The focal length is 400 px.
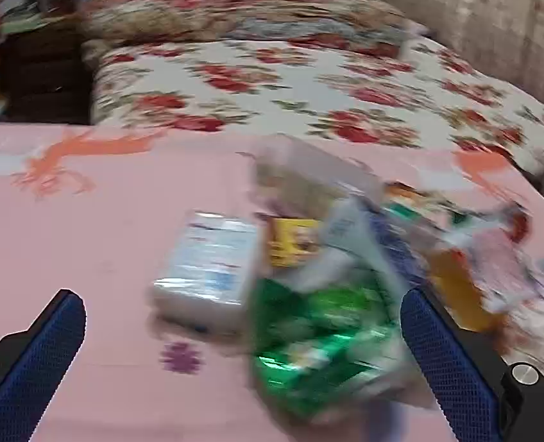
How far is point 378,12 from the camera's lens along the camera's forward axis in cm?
146.5

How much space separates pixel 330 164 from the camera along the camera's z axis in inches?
15.10

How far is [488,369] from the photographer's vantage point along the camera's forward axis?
0.238 feet

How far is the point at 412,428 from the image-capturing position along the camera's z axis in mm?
233

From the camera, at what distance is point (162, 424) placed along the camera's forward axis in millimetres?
211

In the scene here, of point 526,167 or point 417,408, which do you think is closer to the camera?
point 417,408

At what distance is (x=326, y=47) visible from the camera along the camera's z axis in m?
1.453

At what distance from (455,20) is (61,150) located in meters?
1.759

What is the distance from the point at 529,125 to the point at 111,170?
1219 millimetres

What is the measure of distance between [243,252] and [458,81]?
55.17 inches

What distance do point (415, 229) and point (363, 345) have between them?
0.503 ft

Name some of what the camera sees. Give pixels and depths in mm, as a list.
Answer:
- white tissue pack [208, 269]: 277 mm
- green can [320, 345]: 221 mm

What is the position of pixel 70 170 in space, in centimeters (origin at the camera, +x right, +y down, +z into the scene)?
(-23.7, -5.6, 41.8)

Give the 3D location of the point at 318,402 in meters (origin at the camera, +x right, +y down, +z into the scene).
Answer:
(0.026, 0.099, 0.198)

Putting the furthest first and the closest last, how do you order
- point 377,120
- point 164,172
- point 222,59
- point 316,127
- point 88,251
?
point 222,59 > point 377,120 > point 316,127 > point 164,172 > point 88,251

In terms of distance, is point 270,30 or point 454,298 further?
point 270,30

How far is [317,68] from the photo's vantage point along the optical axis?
1.189 m

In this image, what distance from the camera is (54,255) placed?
0.306 meters
